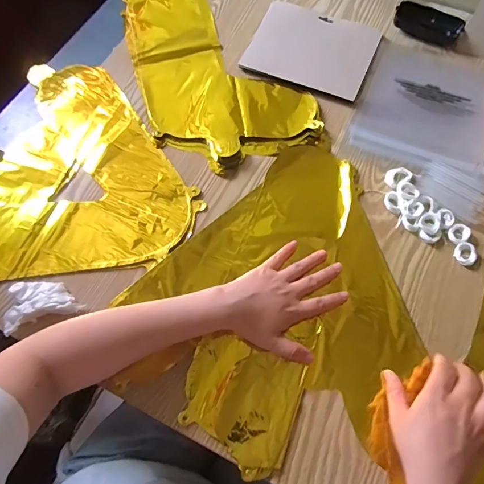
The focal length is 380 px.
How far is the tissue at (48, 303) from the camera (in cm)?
45.0
